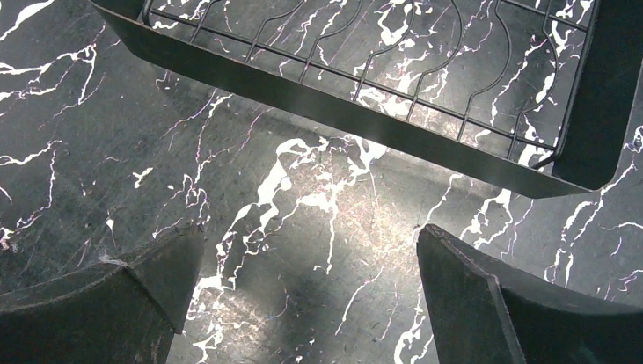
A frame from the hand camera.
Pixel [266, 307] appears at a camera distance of 24.2 cm.
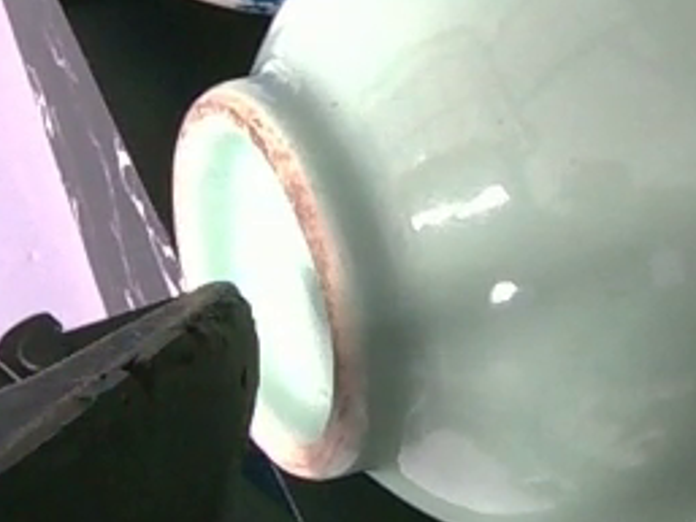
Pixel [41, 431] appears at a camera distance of 10.3 cm.
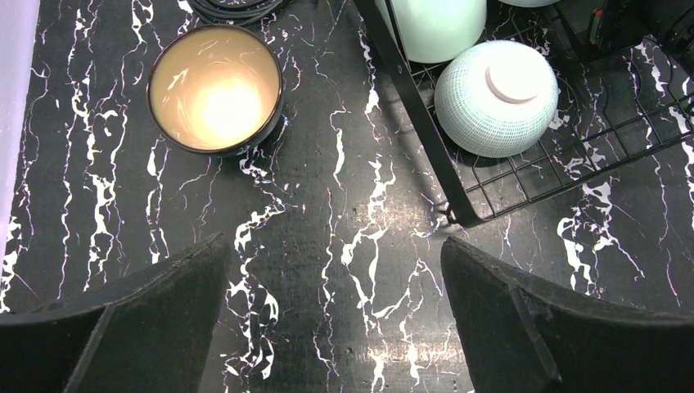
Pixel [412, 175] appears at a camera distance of 36.0 cm.
